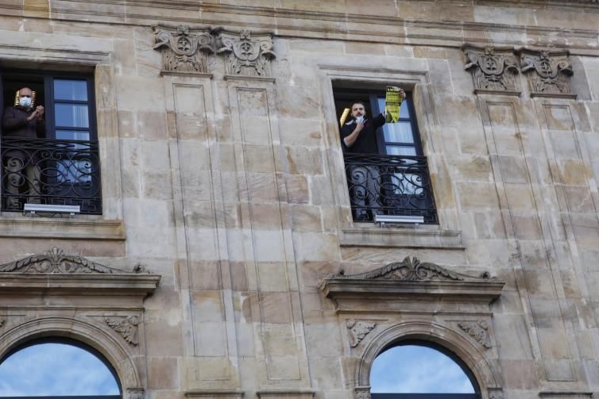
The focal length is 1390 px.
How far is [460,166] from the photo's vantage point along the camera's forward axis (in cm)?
1700

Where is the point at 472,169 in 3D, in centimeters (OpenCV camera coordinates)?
(212, -37, 1700)

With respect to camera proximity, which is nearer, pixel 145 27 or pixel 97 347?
pixel 97 347

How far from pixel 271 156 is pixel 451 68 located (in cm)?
298

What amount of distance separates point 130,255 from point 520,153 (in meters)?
5.18

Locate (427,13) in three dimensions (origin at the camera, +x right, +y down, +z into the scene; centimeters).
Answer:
(170, -247, 1835)

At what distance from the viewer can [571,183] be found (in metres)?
17.2

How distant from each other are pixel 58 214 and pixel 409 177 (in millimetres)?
4325

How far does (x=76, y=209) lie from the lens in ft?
51.2

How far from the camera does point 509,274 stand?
53.1 feet

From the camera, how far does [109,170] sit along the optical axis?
15891 millimetres

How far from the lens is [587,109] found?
59.0 ft

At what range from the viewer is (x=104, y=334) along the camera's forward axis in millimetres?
14623

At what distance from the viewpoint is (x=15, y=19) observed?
55.1ft

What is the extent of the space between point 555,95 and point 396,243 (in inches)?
134

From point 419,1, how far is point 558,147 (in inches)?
109

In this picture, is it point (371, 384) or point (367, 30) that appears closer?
point (371, 384)

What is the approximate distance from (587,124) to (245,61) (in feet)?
14.8

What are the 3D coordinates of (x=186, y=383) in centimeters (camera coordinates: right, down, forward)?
(-118, 193, 1453)

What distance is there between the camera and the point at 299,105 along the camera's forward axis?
670 inches

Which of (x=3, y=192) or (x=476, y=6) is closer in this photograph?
(x=3, y=192)
